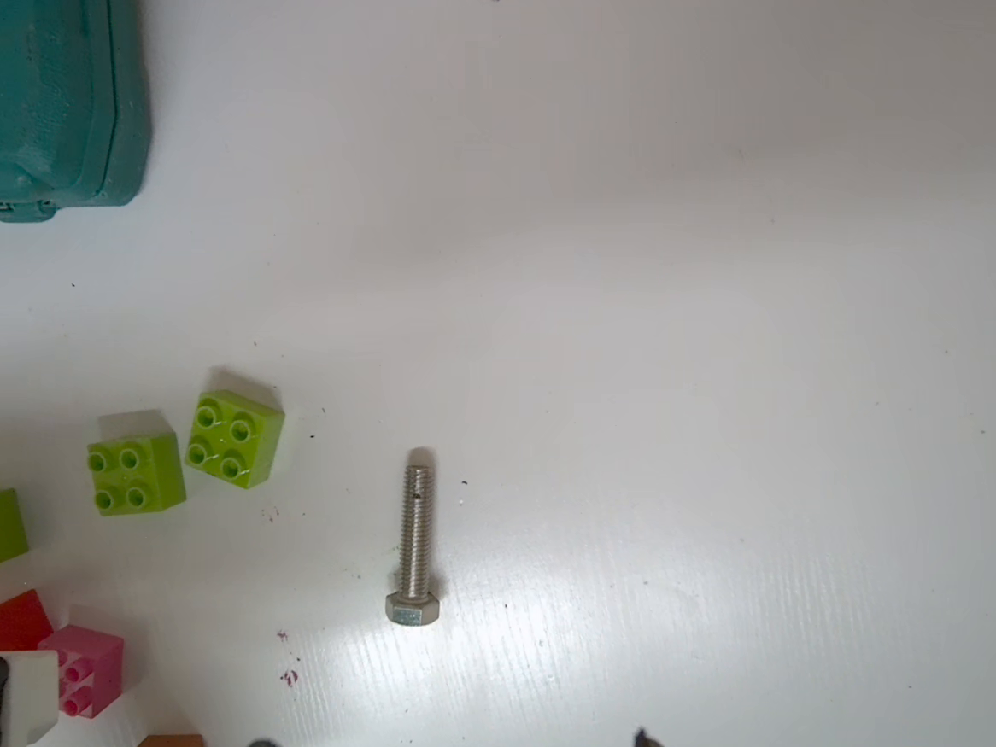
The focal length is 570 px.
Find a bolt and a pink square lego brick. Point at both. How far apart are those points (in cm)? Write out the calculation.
Bolt: pixel (412, 604), depth ~ 25.2 cm
Pink square lego brick: pixel (87, 650), depth ~ 28.0 cm
Gap in the image plane ~ 16.3 cm
Depth gap = 28.0 - 25.2 = 2.8 cm
Total distance = sqrt(gap in the image plane**2 + depth gap**2) = sqrt(16.3**2 + 2.8**2) = 16.5 cm
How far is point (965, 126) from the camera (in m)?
0.220
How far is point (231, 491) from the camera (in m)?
0.274
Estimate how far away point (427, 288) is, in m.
0.250
